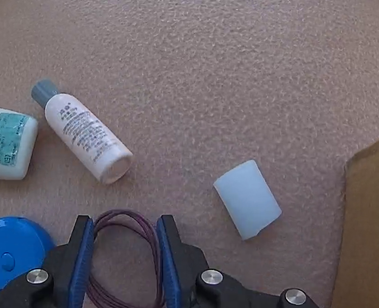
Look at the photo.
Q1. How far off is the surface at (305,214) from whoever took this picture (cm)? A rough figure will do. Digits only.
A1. 12

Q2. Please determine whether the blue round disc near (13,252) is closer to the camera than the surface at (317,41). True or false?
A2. True.

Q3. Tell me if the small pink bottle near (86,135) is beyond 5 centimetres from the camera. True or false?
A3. True.

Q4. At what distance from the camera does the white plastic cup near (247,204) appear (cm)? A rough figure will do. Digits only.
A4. 12

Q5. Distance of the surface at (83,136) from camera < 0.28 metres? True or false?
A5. True.

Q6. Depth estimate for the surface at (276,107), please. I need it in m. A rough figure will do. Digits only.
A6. 0.14

